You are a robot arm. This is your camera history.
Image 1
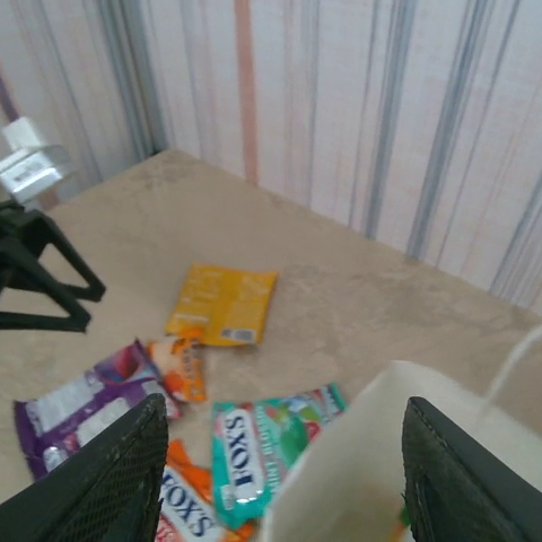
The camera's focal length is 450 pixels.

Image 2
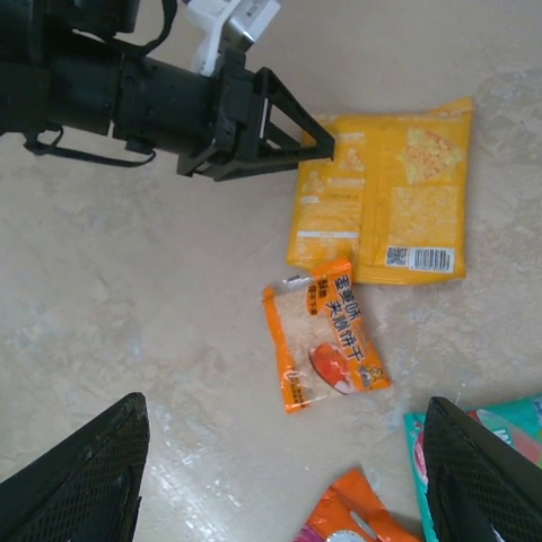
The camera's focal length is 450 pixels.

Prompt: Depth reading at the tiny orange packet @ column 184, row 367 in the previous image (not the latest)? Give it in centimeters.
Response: 55

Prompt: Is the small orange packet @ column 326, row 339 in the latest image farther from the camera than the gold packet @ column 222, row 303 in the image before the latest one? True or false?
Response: false

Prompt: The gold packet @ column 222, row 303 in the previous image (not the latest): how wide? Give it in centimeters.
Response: 13

